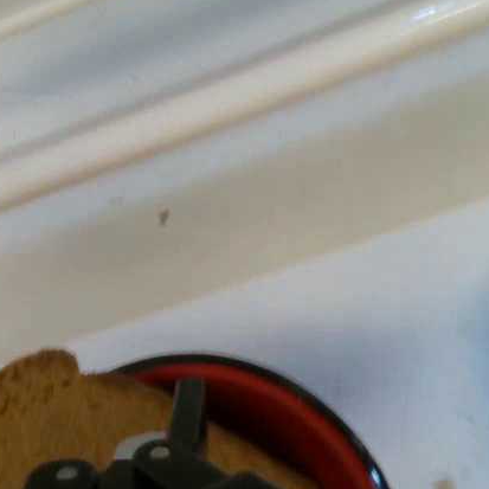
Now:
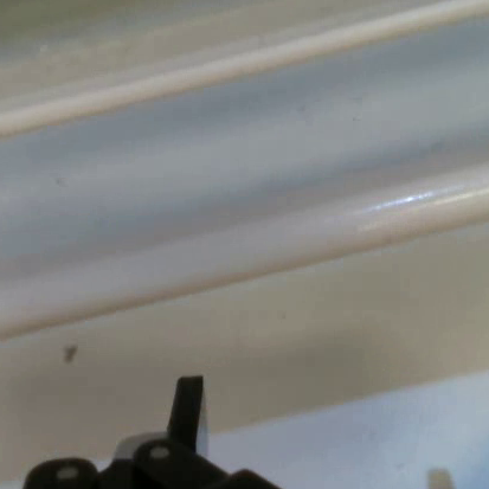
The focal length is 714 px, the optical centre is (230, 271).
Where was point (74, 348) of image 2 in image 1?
[166, 213]
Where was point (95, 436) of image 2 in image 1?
[190, 277]
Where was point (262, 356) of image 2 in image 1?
[322, 200]
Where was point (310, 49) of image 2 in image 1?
out of view
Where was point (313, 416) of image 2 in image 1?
[369, 241]
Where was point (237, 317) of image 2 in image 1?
[298, 171]
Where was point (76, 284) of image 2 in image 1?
[173, 116]
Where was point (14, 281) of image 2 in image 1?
[126, 119]
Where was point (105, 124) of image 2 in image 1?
[167, 24]
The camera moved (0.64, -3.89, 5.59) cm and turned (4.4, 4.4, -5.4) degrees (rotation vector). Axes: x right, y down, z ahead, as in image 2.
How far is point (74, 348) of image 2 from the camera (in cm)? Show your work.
In image 1: (166, 213)
Lens distortion: small
Without the rotation = (166, 213) rotated by (-4.4, -4.4, 5.4) degrees = (114, 259)
Disparity in y = 259 - 348 = -89 px
Pixels from centre = 259 - 271 = -12 px
Depth = (focal length * move down - pixels from centre * move ahead) / disparity = (714 * (-3.89) - (-12) * 5.59) / (-89) = (-2777.46 - (-67.08)) / (-89) = -2710.38 / (-89) = 30.5 cm
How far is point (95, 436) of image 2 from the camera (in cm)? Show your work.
In image 1: (190, 277)
Lens distortion: small
Without the rotation = (190, 277) rotated by (-4.4, -4.4, 5.4) degrees = (131, 326)
Disparity in y = 326 - 436 = -110 px
Pixels from centre = 326 - 271 = 55 px
Depth = (focal length * move down - pixels from centre * move ahead) / disparity = (714 * (-3.89) - 55 * 5.59) / (-110) = (-2777.46 - 307.45) / (-110) = -3084.91 / (-110) = 28.0 cm
